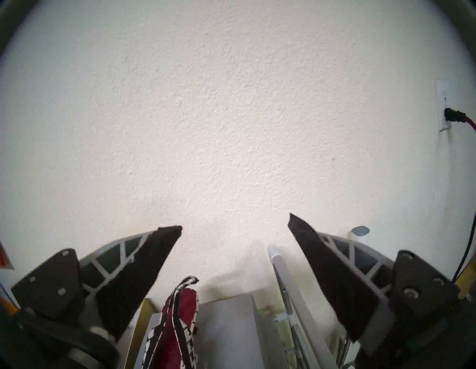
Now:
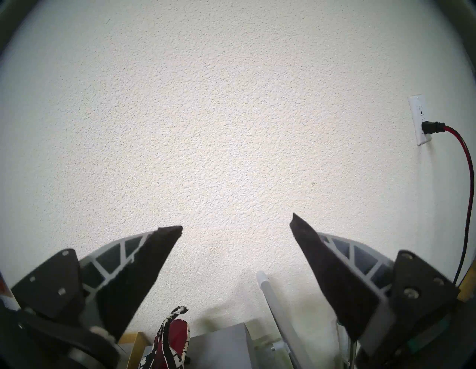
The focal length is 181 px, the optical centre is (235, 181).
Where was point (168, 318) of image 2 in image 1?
[179, 289]
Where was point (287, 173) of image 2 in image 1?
[307, 145]
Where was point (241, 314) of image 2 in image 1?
[248, 284]
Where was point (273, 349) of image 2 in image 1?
[277, 320]
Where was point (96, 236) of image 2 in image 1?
[104, 203]
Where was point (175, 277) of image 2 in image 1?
[185, 246]
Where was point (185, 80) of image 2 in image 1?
[202, 35]
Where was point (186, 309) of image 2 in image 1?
[197, 280]
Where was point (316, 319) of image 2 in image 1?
[319, 293]
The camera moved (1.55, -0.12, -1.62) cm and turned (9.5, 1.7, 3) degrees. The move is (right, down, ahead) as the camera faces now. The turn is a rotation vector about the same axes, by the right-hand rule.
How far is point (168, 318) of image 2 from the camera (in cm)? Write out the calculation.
In image 1: (179, 289)
Lens distortion: too large to triangulate
Estimated depth ≈ 21.3 cm
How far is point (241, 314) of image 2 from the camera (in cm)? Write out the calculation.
In image 1: (248, 284)
Lens distortion: too large to triangulate
Estimated depth ≈ 31.9 cm
